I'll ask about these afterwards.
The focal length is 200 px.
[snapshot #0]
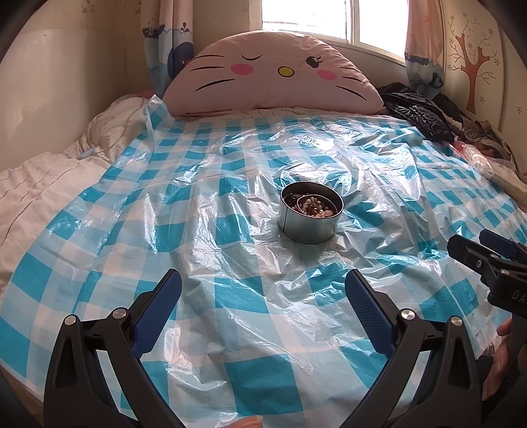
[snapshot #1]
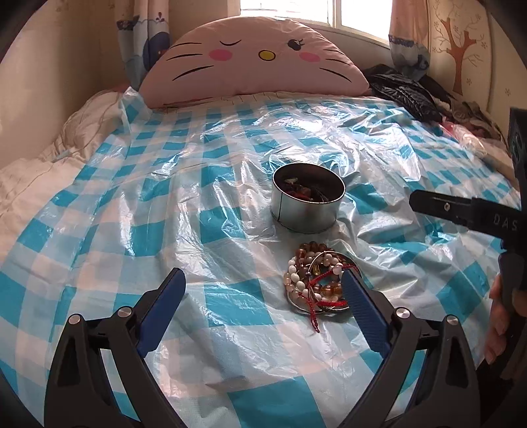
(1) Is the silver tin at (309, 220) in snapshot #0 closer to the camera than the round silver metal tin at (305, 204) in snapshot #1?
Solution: No.
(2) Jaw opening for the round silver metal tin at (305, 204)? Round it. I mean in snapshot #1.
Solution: 9 centimeters.
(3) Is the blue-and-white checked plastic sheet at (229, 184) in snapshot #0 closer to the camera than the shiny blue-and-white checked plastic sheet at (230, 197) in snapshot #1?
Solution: No.
